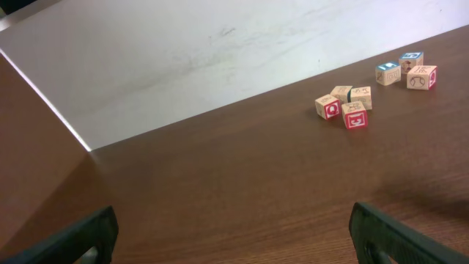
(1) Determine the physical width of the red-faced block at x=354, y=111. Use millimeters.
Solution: 33 millimeters
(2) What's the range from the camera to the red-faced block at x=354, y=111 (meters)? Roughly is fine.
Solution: 0.36 meters
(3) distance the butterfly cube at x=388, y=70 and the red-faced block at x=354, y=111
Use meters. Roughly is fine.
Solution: 0.14 meters
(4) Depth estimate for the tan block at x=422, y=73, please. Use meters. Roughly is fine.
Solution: 0.38 meters
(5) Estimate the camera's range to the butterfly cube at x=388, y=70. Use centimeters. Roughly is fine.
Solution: 43 centimeters
